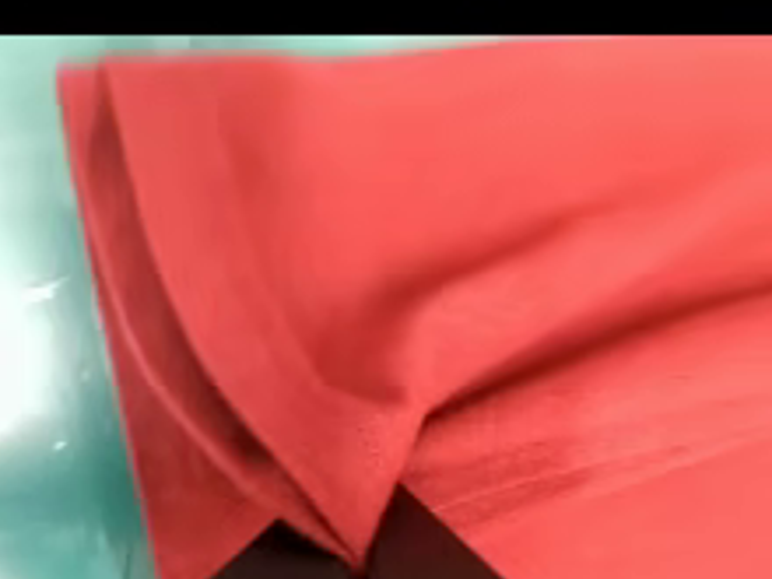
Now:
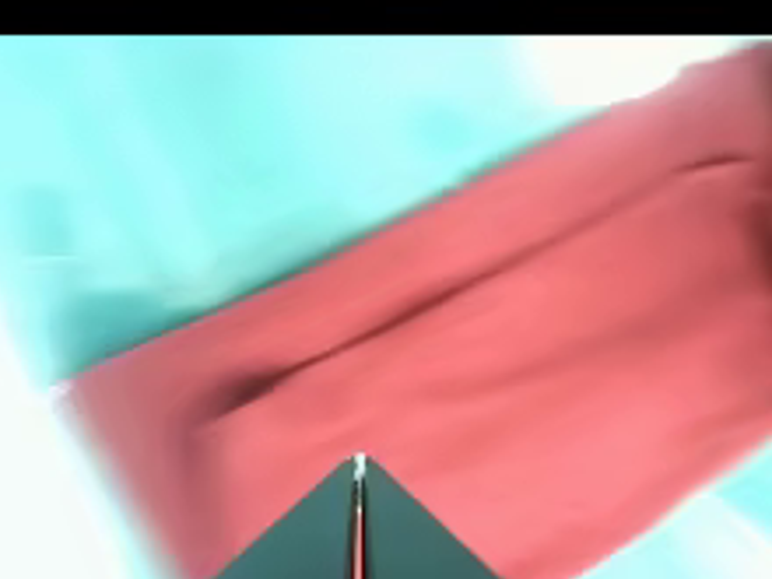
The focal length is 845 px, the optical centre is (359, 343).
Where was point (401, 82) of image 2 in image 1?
out of view
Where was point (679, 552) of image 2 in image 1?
out of view
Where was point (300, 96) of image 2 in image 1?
out of view
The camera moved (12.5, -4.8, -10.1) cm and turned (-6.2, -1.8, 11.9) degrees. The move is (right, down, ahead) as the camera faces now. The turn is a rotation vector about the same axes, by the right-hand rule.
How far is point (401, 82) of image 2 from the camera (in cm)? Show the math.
Same point in image 1: out of view, so can't triangulate
Estimated depth ≈ 35.0 cm
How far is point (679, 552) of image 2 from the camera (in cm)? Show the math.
Same point in image 1: out of view, so can't triangulate
Estimated depth ≈ 42.8 cm
